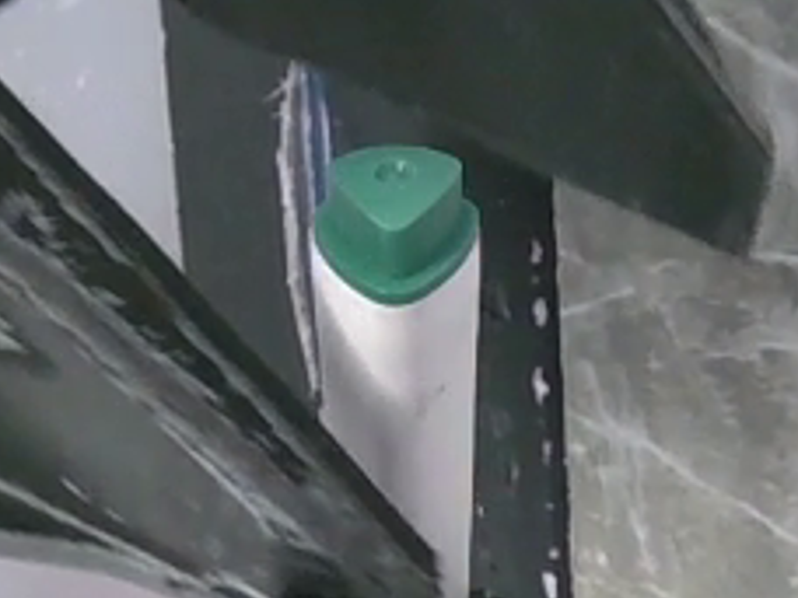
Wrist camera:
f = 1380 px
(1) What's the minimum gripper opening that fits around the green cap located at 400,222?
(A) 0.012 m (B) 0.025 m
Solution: A
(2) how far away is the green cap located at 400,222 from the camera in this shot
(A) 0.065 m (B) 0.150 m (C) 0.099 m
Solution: C
